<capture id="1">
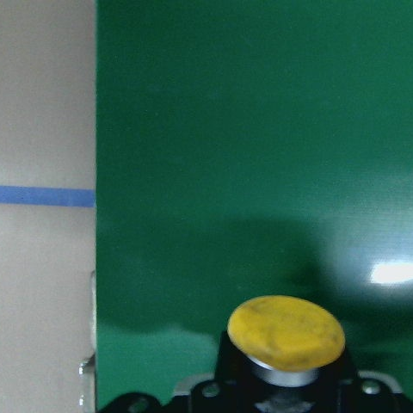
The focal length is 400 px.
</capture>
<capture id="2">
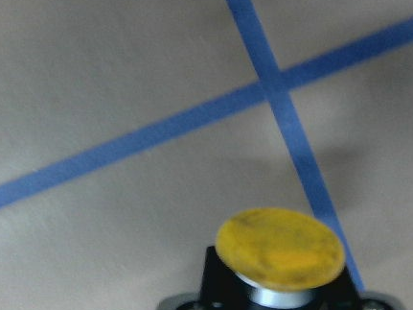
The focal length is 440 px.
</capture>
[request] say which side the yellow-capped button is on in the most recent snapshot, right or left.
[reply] Right.
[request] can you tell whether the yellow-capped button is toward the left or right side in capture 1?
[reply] Right.
